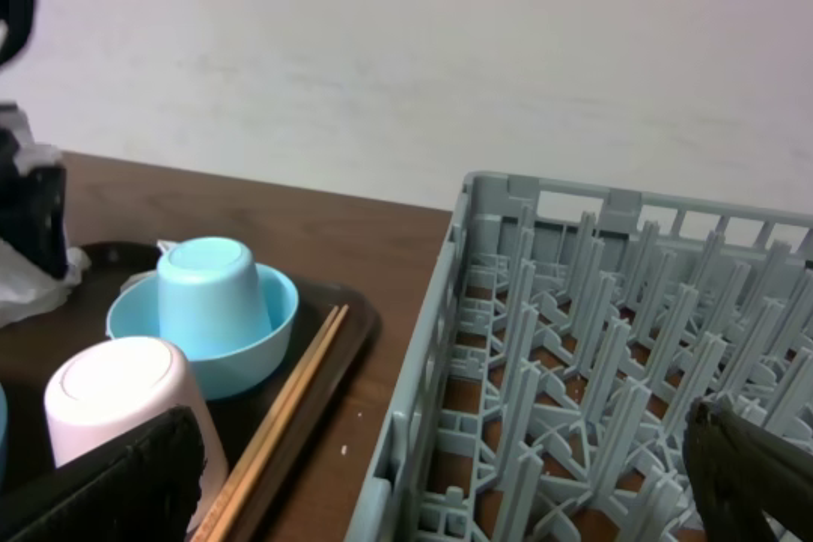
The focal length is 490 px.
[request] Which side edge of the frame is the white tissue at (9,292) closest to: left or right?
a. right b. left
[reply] b. left
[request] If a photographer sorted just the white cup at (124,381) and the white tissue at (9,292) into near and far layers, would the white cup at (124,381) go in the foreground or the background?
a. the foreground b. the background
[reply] a. the foreground
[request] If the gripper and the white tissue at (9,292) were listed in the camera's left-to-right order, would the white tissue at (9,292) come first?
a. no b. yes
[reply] b. yes
